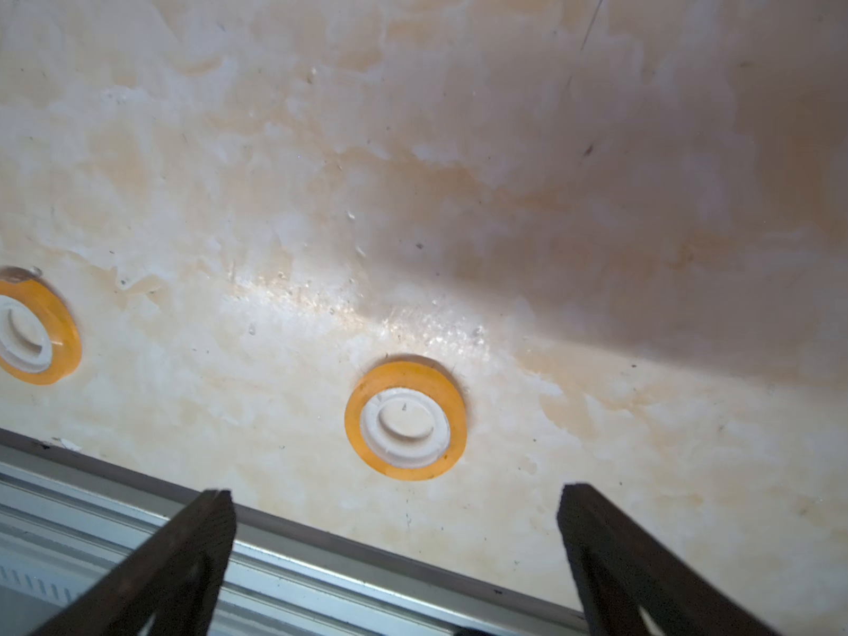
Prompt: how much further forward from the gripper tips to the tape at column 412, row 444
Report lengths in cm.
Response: 6.3

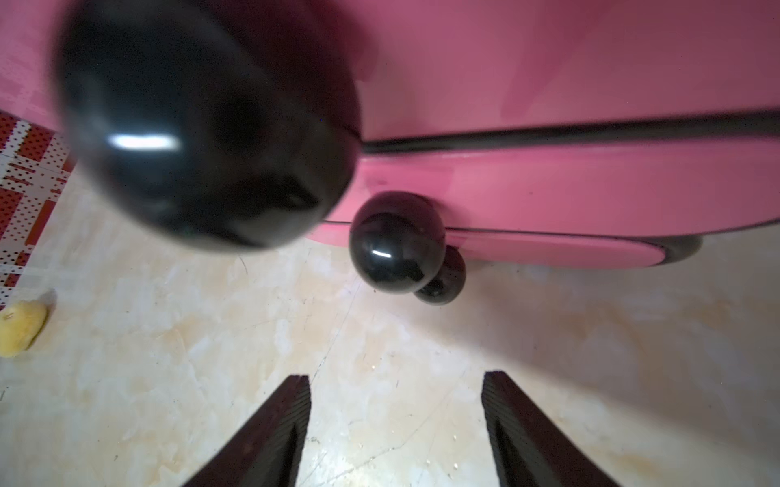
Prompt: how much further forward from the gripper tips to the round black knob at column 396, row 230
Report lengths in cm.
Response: 1.4

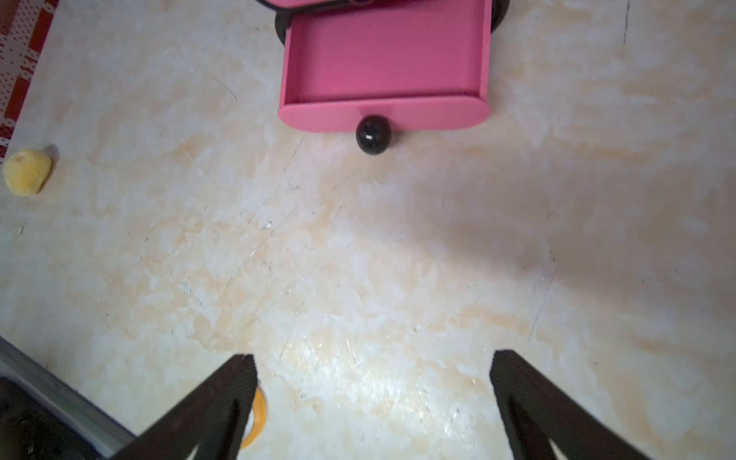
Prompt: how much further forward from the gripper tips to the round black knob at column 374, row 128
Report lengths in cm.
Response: 16.6

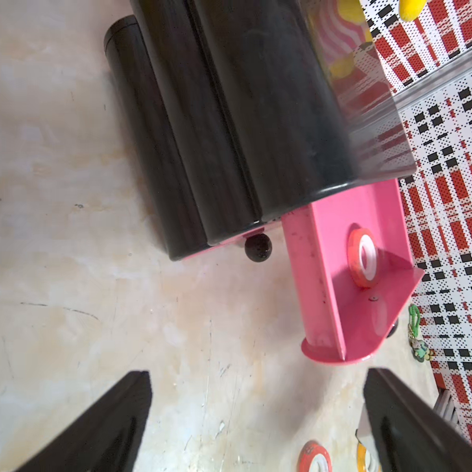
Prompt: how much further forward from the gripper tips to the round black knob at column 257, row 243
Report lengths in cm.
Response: 18.8

